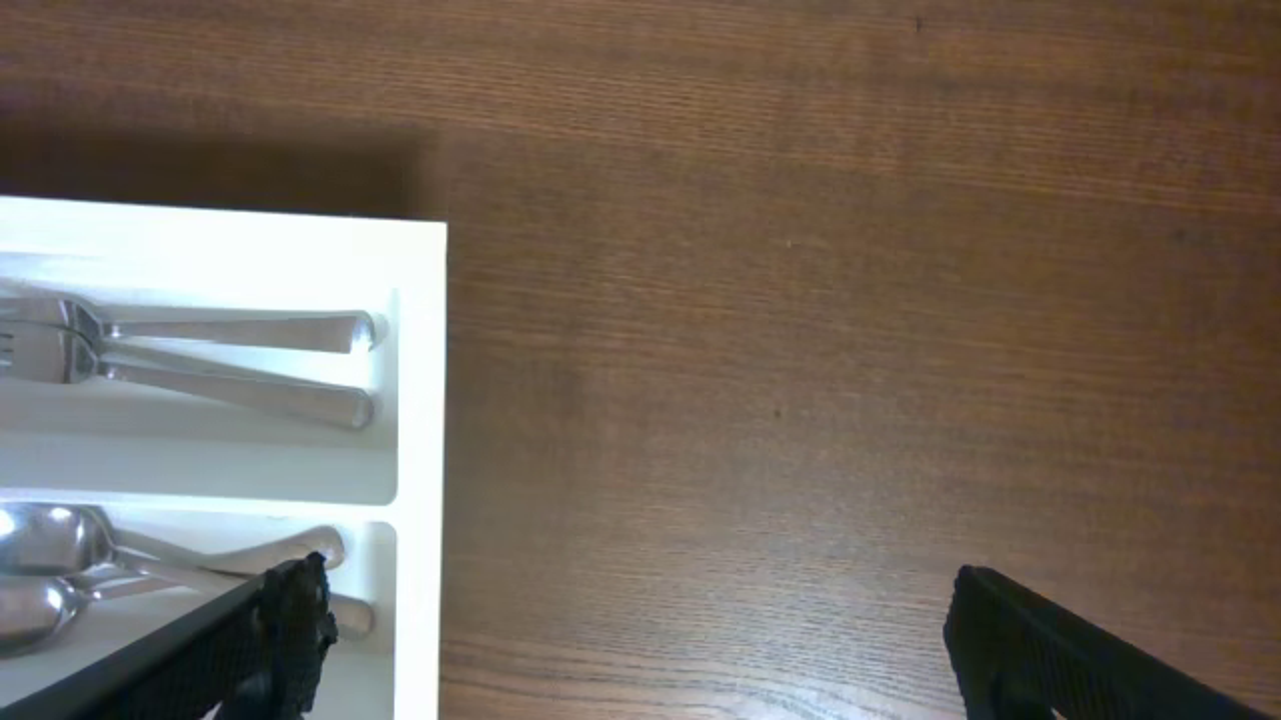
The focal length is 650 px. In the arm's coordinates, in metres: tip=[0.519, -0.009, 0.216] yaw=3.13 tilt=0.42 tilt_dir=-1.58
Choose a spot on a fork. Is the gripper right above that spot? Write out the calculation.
Fork: at (47, 353)
Where the gripper would land: (636, 427)
Offset right in the picture ≈ -0.276 m
Offset up in the picture ≈ 0.035 m
Picture right, in the arm's axes = (cos(yaw), sin(yaw)) = (cos(3.13), sin(3.13)) = (-1.000, 0.012)
Picture up, in the arm's axes = (-sin(yaw), cos(yaw)) = (-0.012, -1.000)
Move = offset right × picture right + offset up × picture up = -0.276 × (-1.000, 0.012) + 0.035 × (-0.012, -1.000) = (0.276, -0.038) m
Target = tip + move = (0.519, -0.009) + (0.276, -0.038) = (0.795, -0.047) m
Length of the move = √(0.276² + (-0.038)²) = 0.279 m
Lined up (within 0.02 m)? 0.279 ≥ 0.02, so no
